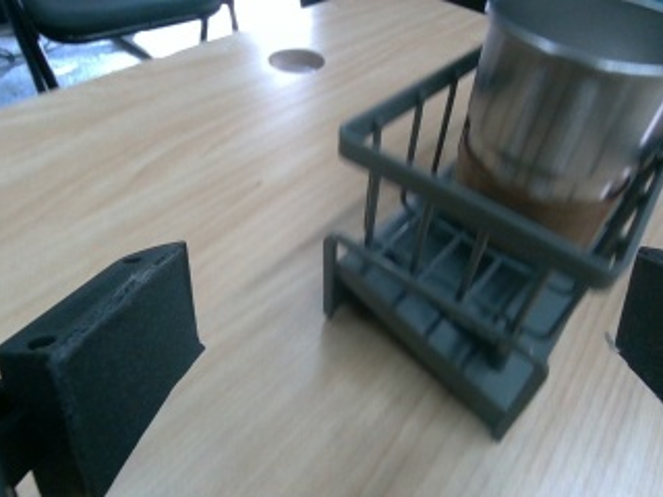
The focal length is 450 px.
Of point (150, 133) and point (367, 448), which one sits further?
point (150, 133)

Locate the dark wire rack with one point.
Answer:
[463, 311]

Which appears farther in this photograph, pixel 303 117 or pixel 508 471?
pixel 303 117

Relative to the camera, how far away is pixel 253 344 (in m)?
0.208

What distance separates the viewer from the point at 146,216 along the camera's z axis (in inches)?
10.37

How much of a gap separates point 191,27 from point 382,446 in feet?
6.769

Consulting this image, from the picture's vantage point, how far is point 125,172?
0.290 metres

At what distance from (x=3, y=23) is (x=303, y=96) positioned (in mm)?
2026

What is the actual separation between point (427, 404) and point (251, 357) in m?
0.080

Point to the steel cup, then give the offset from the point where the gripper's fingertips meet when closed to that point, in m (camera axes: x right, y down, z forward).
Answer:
(572, 114), offset (0.056, -0.049, 0.020)

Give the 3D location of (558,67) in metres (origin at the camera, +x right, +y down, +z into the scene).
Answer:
(0.066, -0.053, 0.126)

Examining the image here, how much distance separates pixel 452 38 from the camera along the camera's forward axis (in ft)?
1.503

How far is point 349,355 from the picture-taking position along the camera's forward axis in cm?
20.4

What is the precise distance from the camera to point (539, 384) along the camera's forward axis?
140 millimetres

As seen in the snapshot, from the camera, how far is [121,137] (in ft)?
1.038

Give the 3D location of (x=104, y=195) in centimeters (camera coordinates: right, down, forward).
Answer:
(-13.3, -3.1, 27.5)

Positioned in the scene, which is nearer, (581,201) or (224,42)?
(581,201)

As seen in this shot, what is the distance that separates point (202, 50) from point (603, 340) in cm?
39.1

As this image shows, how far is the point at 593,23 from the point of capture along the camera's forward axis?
0.173 m
